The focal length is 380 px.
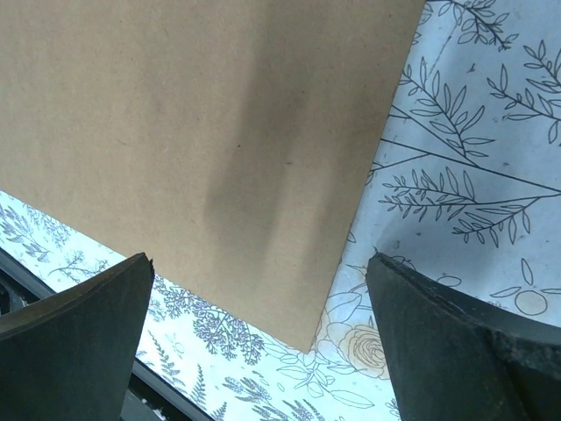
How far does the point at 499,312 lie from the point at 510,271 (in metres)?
0.050

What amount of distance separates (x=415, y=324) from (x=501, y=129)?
0.066 metres

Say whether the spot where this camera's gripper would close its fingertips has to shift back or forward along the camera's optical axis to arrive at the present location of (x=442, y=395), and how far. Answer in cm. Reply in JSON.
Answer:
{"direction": "back", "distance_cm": 6.0}

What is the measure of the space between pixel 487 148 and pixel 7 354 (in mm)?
136

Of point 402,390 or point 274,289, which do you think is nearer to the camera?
point 402,390

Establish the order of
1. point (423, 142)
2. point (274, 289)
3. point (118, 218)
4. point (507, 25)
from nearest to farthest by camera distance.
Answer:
point (507, 25) → point (423, 142) → point (274, 289) → point (118, 218)

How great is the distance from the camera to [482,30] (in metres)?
0.115

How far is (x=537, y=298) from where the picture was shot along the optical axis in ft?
0.424

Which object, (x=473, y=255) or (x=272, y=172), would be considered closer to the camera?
(x=473, y=255)

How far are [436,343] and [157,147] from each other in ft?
0.513

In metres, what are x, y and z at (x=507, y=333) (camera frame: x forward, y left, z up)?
(0.072, -0.042, -0.023)

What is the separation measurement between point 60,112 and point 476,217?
229 mm

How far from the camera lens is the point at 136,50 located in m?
0.181

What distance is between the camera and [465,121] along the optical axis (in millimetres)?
124

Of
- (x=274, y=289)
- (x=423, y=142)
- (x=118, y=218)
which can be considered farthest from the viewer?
(x=118, y=218)

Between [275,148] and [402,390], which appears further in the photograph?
[275,148]

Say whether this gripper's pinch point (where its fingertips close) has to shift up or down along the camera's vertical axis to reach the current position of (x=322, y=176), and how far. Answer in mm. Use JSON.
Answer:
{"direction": "up", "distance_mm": 34}

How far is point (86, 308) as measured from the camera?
0.301 feet

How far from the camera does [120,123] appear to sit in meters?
0.201

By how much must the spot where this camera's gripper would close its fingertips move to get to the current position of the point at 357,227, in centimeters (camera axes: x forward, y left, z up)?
(0.4, -3.9, 1.3)

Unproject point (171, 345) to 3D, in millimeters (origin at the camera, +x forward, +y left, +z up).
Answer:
(237, 70, -86)

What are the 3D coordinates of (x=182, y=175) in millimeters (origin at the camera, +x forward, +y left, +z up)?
(190, 50, 18)

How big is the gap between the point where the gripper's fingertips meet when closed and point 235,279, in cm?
4.9

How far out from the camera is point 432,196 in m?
0.136

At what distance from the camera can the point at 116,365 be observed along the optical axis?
11.0 cm

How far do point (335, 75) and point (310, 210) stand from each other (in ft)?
0.177

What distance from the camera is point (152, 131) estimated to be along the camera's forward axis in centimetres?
19.1
